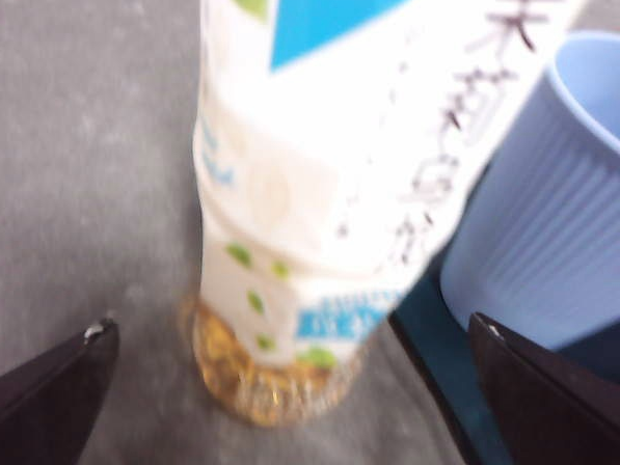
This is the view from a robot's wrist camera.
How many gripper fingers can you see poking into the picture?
There are two, one on each side.
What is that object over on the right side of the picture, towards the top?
It's a light blue cup-like container with ridged sides.
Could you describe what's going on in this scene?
A robot's gripper or hand-held gripper is positioned over a dark grey surface, with its two dark fingers showing at the lower left and right edges. Between them is a bottle with a mostly white label and amber-coloured contents visible at its base. To the right, a light blue ridged container sits on something dark teal.
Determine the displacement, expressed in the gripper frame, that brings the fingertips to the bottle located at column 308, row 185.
right 0.001m, up 0.048m and back 0.030m
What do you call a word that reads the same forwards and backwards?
It's called a palindrome.
